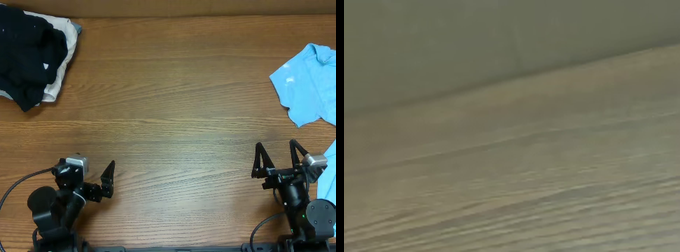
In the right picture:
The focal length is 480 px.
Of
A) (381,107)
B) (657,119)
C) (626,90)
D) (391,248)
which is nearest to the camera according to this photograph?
(391,248)

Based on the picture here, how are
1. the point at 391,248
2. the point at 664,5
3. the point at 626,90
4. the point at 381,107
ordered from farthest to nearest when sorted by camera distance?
the point at 381,107, the point at 664,5, the point at 626,90, the point at 391,248

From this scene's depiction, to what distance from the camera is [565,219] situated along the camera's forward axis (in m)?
0.387

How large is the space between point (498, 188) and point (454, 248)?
77 millimetres

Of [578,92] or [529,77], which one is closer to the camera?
[578,92]

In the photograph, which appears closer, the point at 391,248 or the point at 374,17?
the point at 391,248

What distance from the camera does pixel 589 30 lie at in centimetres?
60.7

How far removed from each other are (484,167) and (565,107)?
124 millimetres

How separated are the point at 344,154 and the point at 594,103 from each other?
320mm

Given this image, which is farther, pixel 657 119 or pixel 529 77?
pixel 529 77

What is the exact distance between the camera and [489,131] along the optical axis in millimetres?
548

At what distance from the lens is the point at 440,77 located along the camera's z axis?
66.1 cm

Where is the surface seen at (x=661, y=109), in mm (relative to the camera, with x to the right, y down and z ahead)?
(149, -18, 485)

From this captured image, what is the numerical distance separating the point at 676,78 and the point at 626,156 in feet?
0.475

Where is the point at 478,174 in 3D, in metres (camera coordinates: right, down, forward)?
(-0.034, 0.048, 0.477)

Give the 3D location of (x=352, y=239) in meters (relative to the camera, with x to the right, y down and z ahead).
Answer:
(-0.150, 0.106, 0.445)

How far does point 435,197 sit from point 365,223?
0.241 feet

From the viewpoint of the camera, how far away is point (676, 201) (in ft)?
1.211

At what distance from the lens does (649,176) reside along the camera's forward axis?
1.320 feet

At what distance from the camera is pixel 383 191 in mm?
504

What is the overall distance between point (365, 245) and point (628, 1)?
40.7 centimetres

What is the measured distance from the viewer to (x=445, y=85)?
0.668 metres

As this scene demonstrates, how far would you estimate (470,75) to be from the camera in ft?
2.153
